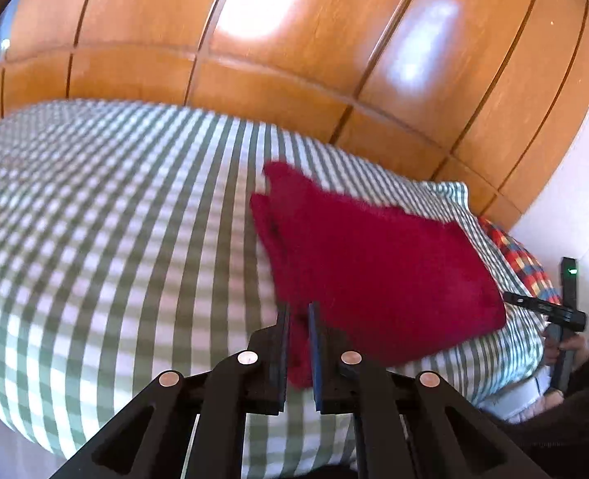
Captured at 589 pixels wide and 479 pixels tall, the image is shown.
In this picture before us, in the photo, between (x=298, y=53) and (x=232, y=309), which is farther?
(x=298, y=53)

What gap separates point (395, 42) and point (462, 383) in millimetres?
733

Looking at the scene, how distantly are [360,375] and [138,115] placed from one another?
54.7cm

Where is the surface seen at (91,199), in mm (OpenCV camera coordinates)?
(-242, -49, 230)

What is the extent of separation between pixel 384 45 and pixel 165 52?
1.756 feet

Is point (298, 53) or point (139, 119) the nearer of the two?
point (139, 119)

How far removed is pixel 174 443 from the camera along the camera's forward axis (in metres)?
0.045

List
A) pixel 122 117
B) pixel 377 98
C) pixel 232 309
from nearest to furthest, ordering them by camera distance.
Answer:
pixel 232 309 < pixel 122 117 < pixel 377 98

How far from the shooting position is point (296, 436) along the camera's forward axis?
15.6 centimetres

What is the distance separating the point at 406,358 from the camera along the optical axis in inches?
9.14

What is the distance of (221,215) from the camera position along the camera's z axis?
0.985 ft

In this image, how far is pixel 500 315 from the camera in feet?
1.090

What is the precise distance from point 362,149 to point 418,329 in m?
0.567

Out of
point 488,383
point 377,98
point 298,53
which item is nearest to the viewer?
point 488,383

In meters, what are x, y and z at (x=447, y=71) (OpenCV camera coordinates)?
(0.438, -0.492, 0.519)

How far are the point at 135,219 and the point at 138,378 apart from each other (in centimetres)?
17.1

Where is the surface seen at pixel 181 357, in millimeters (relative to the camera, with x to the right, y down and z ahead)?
(-86, 89, 166)

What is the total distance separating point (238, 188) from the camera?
1.145 ft

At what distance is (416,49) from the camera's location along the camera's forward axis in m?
0.480

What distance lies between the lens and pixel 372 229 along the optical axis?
13.58 inches

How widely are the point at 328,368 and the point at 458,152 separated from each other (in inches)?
36.19

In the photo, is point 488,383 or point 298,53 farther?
point 298,53

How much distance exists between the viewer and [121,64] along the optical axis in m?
0.403
